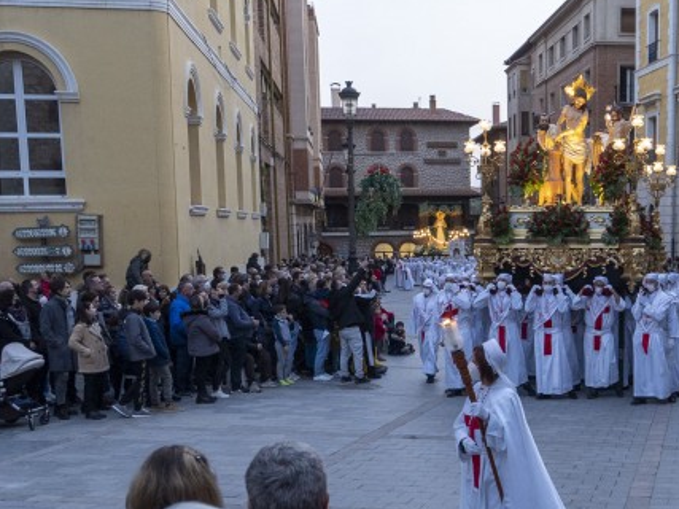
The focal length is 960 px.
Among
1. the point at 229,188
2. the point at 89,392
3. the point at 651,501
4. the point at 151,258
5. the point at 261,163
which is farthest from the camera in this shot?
the point at 261,163

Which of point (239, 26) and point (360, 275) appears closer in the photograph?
point (360, 275)

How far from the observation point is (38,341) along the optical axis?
516 inches

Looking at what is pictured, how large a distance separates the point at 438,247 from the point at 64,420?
3303cm

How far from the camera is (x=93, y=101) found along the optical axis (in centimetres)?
1615

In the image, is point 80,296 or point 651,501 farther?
point 80,296

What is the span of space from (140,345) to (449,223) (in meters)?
54.0

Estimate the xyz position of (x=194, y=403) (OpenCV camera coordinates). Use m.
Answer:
(-2.00, 2.14, 14.07)

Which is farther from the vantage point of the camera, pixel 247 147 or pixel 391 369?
pixel 247 147

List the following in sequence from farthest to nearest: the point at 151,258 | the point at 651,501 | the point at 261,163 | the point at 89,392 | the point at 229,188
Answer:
the point at 261,163 → the point at 229,188 → the point at 151,258 → the point at 89,392 → the point at 651,501

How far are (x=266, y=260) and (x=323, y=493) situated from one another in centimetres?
2497

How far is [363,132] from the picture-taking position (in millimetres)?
76925

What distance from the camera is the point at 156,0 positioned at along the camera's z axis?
634 inches

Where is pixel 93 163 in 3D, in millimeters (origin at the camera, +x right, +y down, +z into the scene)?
(-3740, -1373, 16141)

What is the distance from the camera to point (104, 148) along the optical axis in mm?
16165

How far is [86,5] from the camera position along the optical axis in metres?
16.1

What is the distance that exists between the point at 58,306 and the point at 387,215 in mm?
54853

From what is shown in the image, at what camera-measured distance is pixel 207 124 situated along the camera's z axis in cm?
1961

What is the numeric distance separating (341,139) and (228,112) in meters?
56.4

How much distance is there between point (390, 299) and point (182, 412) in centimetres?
2126

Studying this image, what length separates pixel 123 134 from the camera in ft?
53.1

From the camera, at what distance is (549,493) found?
620 cm

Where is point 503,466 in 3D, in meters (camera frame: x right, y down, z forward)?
(1.07, 1.39, 6.12)
